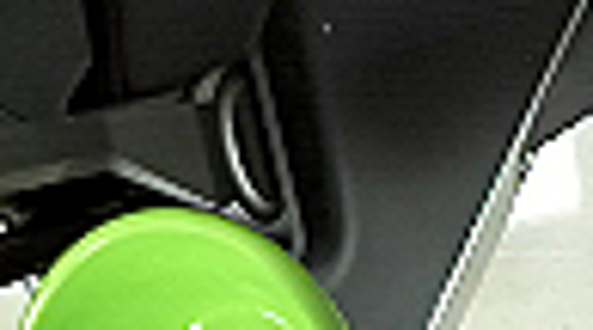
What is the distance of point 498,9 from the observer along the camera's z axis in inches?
15.26

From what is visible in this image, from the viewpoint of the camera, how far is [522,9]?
15.03 inches

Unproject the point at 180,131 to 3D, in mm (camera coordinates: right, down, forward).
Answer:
(-75, -21, 354)

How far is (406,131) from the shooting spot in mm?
408

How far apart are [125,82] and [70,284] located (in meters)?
0.422

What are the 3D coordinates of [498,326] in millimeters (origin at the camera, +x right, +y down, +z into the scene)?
(259, 210, 709)

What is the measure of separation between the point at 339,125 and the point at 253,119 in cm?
6.6

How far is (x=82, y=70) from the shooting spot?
0.542 m

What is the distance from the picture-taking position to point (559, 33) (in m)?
0.373

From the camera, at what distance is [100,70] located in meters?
0.544

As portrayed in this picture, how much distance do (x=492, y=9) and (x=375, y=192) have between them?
148 mm

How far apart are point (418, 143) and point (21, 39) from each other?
431 mm

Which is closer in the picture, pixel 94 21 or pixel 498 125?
pixel 498 125

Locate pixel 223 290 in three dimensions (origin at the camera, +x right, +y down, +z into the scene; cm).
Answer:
(-2.4, 4.1, 17.6)

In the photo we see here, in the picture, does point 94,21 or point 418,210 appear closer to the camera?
point 418,210

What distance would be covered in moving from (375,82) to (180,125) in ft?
0.492

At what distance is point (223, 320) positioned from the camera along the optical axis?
0.181m

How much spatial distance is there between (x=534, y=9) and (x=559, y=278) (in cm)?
41.8

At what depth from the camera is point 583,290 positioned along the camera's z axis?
0.670 metres

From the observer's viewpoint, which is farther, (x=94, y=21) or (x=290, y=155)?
(x=94, y=21)

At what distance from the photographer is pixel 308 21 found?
0.432m
